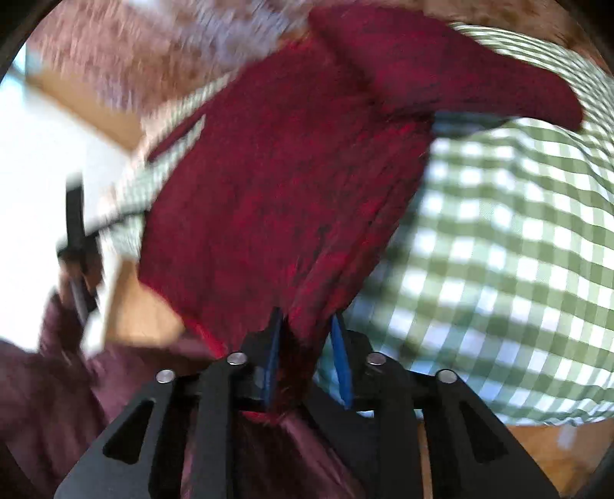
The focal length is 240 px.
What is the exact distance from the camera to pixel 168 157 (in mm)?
495

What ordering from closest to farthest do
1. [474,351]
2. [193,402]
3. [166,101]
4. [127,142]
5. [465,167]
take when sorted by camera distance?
1. [193,402]
2. [474,351]
3. [465,167]
4. [166,101]
5. [127,142]

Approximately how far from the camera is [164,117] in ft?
2.580

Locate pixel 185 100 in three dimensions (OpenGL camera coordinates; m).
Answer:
(-0.463, 0.589, -0.665)

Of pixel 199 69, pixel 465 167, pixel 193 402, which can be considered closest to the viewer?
pixel 193 402

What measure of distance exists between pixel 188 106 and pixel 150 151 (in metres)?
0.214

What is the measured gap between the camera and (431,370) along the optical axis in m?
0.136

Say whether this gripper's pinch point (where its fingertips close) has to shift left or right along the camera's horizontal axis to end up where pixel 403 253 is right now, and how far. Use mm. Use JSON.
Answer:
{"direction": "right", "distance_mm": 72}

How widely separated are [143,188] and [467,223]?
0.704m

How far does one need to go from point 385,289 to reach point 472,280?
68mm

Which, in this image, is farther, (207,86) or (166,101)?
(166,101)

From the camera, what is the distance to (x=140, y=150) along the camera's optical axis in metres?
0.791

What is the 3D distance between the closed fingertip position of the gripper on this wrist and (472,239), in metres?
0.132

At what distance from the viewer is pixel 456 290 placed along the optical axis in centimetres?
14.5

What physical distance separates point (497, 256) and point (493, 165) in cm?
7.8

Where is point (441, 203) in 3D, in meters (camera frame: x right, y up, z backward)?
(0.105, 0.042, -0.163)

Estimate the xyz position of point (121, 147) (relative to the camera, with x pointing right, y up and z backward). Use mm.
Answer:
(-1584, 931, -1388)

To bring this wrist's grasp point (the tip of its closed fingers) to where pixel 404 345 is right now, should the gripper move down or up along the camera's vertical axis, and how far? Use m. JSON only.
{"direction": "down", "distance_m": 0.027}

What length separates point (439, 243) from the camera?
0.158 m

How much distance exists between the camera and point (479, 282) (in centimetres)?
13.7

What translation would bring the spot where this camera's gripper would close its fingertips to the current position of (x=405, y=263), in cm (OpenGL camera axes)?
(7.3, 3.1, -4.0)

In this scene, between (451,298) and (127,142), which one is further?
(127,142)

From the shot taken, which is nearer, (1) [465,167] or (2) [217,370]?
(2) [217,370]

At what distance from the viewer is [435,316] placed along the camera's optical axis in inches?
5.79

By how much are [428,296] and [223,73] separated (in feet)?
2.821

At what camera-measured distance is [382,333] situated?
162 mm

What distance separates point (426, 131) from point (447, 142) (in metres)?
0.023
